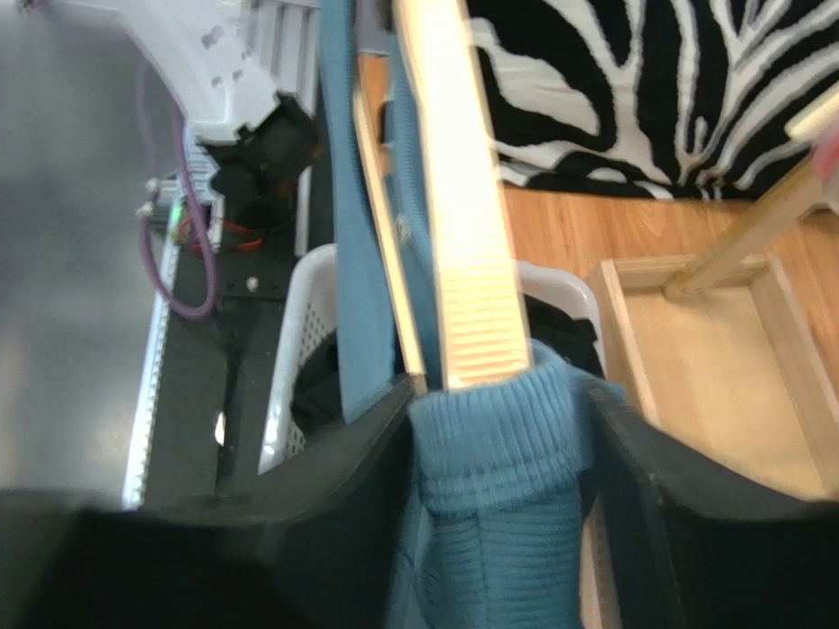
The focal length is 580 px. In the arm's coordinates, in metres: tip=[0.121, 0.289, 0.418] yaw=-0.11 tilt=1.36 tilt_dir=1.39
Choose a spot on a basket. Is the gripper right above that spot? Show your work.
Basket: pixel (549, 284)
Where the gripper would land: (501, 387)
Offset right in the picture ≈ 0.128 m
Offset up in the picture ≈ 0.217 m
Picture right, in the arm's axes = (cos(yaw), sin(yaw)) = (cos(-0.11), sin(-0.11)) = (0.994, -0.110)
Picture up, in the arm's axes = (-sin(yaw), cos(yaw)) = (0.110, 0.994)
Move = offset right × picture right + offset up × picture up = 0.128 × (0.994, -0.110) + 0.217 × (0.110, 0.994) = (0.151, 0.202) m
Target = tip + move = (0.121, 0.289) + (0.151, 0.202) = (0.272, 0.491) m
Length of the move = √(0.151² + 0.202²) = 0.252 m
Lined up (within 0.02 m)? 0.252 ≥ 0.02, so no
